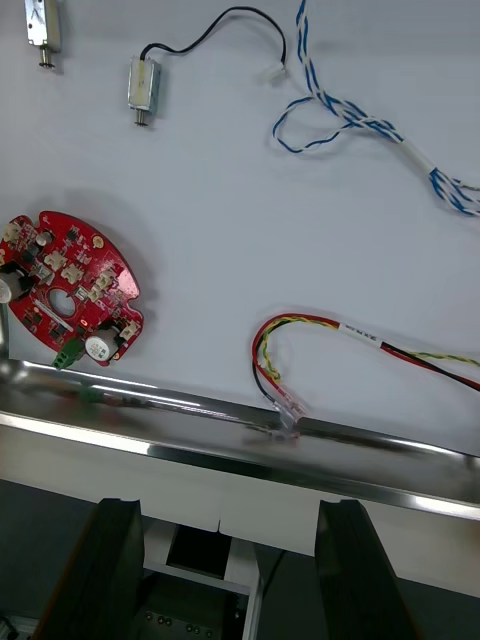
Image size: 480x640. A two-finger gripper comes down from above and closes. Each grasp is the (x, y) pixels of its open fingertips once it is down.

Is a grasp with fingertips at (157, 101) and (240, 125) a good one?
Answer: No

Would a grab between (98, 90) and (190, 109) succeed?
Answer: Yes

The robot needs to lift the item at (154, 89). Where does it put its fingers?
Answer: [[111, 90], [180, 97]]

